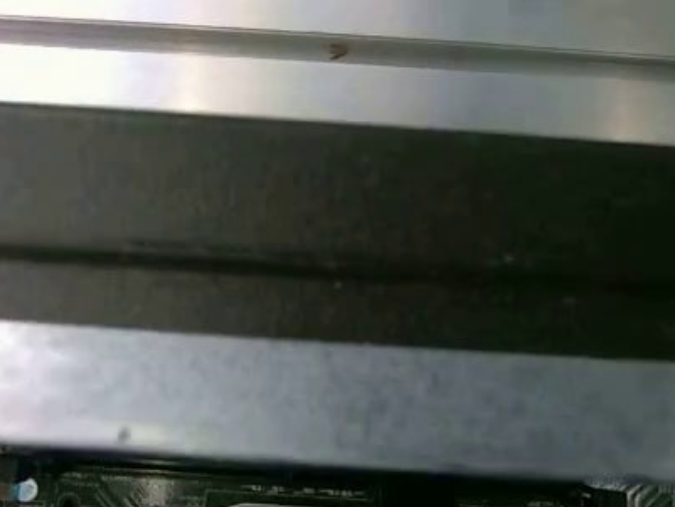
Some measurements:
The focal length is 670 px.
[request] I'd like the distance from the camera to the spot at [37, 88].
[A] 7 centimetres
[B] 22 centimetres
[C] 10 centimetres
[D] 15 centimetres
[reply] B
[request] How far does the spot at [228, 90] lie from the point of view of this shot?
[A] 46 centimetres
[B] 97 centimetres
[C] 22 centimetres
[D] 10 centimetres
[reply] C
[request] What's the range from the camera to the spot at [490, 54]?
[A] 22 centimetres
[B] 12 centimetres
[C] 66 centimetres
[D] 38 centimetres
[reply] A
[request] How far off is the spot at [175, 19] from whoever took this picture?
[A] 11 centimetres
[B] 22 centimetres
[reply] B
[request] Along the viewing direction, how far away is the spot at [315, 56]?
[A] 41 centimetres
[B] 22 centimetres
[C] 78 centimetres
[D] 148 centimetres
[reply] B
[request] If I'm looking through this camera, how far away is the spot at [606, 4]?
[A] 31 centimetres
[B] 15 centimetres
[C] 22 centimetres
[reply] C
[request] Measure the straight-line distance from the spot at [175, 19] to the spot at [7, 21].
[A] 4 centimetres
[B] 6 centimetres
[C] 2 centimetres
[D] 8 centimetres
[reply] B
[request] If you stretched a string from the spot at [315, 56] straight to the spot at [606, 4], how long would it be?
[A] 21 centimetres
[B] 10 centimetres
[reply] B
